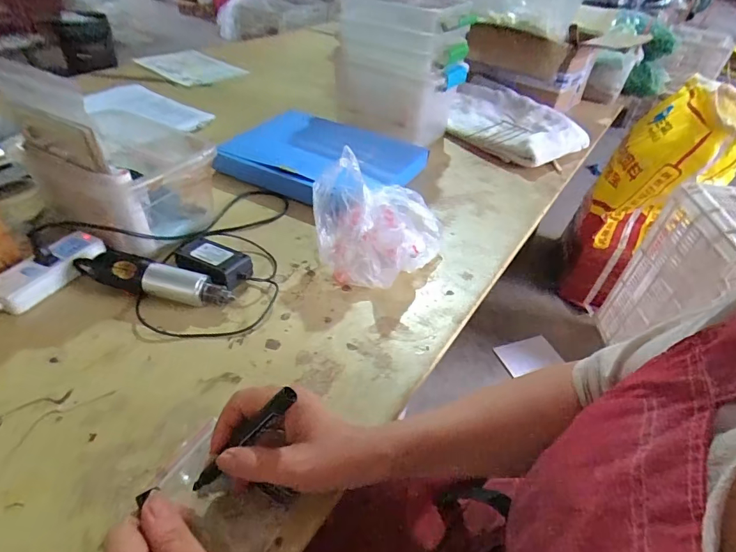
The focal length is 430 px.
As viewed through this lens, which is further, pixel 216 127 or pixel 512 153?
pixel 216 127

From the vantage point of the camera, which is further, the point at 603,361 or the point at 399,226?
the point at 399,226

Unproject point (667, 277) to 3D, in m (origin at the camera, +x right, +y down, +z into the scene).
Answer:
(0.832, 0.004, 1.203)

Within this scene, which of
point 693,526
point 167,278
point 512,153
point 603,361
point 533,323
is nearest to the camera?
point 693,526

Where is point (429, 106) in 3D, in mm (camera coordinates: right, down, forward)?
(127, -354, 904)

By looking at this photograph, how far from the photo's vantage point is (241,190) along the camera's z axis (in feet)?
2.45

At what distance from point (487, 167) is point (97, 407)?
0.78 m

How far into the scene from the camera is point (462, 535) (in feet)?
1.53

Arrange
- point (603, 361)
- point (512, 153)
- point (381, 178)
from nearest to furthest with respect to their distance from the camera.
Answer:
point (603, 361)
point (381, 178)
point (512, 153)

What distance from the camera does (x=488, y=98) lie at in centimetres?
108.5

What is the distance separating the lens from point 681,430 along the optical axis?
0.745 ft

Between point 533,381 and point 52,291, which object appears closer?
point 533,381

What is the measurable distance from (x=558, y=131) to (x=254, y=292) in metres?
0.76

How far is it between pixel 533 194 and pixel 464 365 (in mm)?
641

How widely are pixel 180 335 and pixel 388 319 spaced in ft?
0.80

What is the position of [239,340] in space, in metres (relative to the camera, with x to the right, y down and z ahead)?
(-0.147, 0.074, 0.495)

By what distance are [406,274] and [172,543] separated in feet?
1.33

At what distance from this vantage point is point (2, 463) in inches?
14.73

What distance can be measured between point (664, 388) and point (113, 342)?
0.51m

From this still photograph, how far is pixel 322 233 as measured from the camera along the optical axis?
0.56 metres

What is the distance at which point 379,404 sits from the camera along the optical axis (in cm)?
44.3

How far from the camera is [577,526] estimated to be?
0.810 ft

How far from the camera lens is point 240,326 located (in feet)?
1.66
